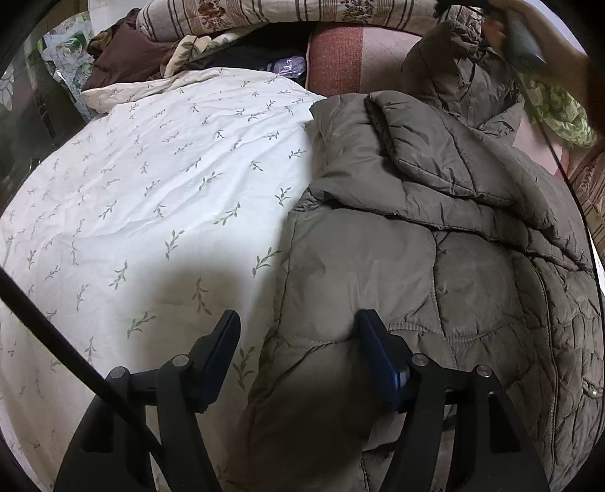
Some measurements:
Does the spot at <340, 223> appear closer to the camera than the spot at <165, 78> in this picture?
[A] Yes
[B] No
-> [A] Yes
Quick one: depth of the spot at <321, 299>?
[A] 0.110 meters
[B] 0.040 meters
[C] 0.066 meters
-> [A] 0.110 meters
Tell me: the spot at <222, 249> or the spot at <287, 301>, which is nearer the camera?
[A] the spot at <287, 301>
[B] the spot at <222, 249>
-> [A] the spot at <287, 301>
Compare the depth of the spot at <379, 249> and the spot at <326, 81>. Which is farther?
[A] the spot at <379, 249>
[B] the spot at <326, 81>
-> [B] the spot at <326, 81>
